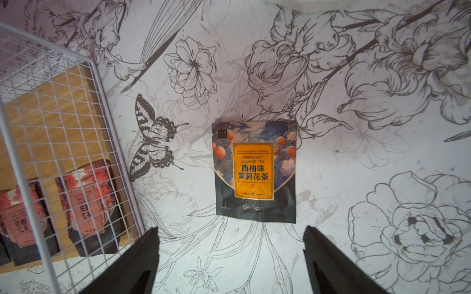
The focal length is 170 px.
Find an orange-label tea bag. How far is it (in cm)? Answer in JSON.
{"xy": [252, 154], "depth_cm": 15.6}
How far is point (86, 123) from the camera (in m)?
0.18
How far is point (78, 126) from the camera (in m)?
0.18
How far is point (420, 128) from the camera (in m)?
0.13
